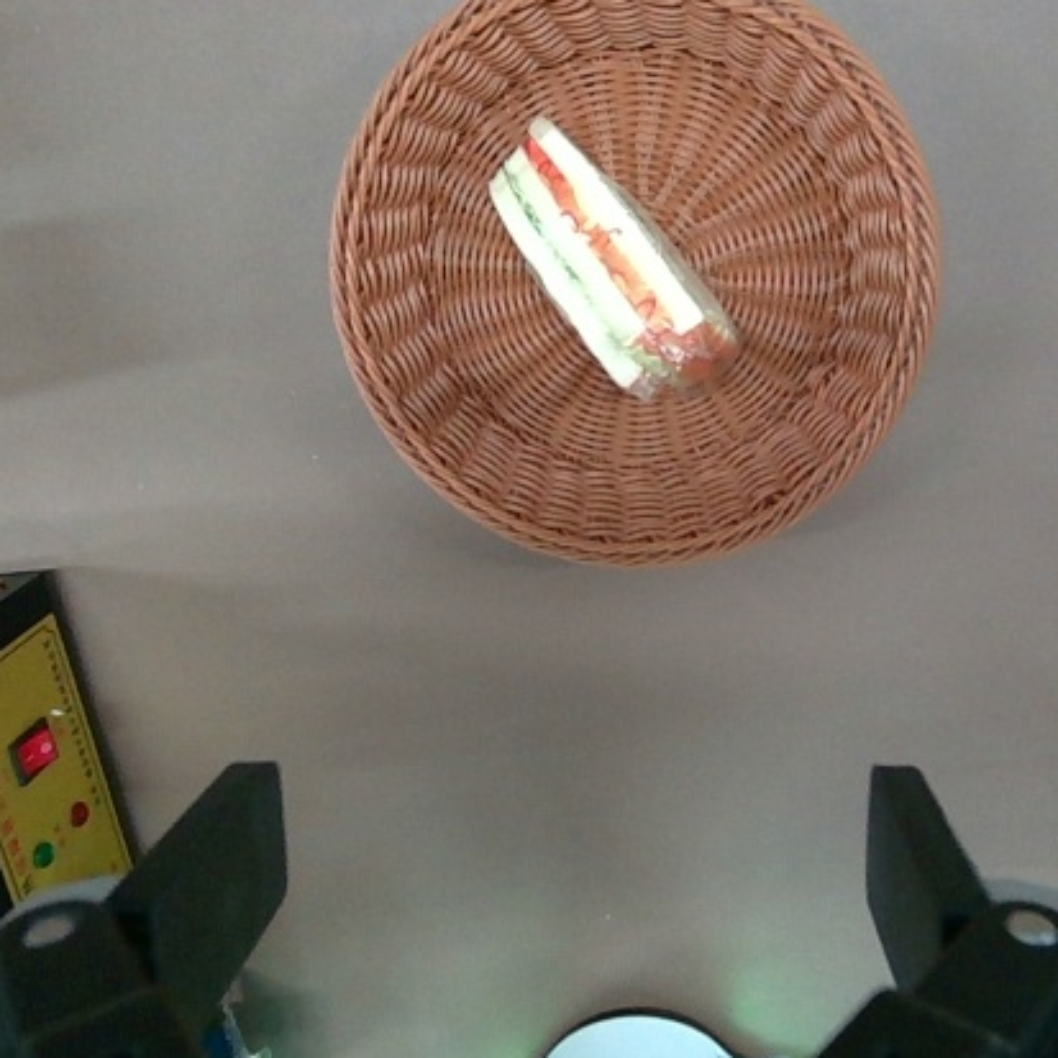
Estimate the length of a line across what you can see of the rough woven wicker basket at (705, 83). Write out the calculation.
True size ≈ 28.6 cm
Edge pixels: (365, 123), (906, 394)
Apparent size = √((906 − 365)² + (394 − 123)²) = 605 px
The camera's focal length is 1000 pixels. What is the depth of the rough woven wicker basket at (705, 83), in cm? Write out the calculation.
Depth = focal length × true size ÷ apparent size = 1000 × 28.6 ÷ 605 = 47.3 cm
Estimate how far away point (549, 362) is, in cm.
53.1
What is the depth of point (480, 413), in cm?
53.7
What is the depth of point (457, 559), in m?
0.58
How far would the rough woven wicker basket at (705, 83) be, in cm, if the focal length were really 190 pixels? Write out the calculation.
Depth = focal length × true size ÷ apparent size = 190 × 28.6 ÷ 605 = 9.0 cm
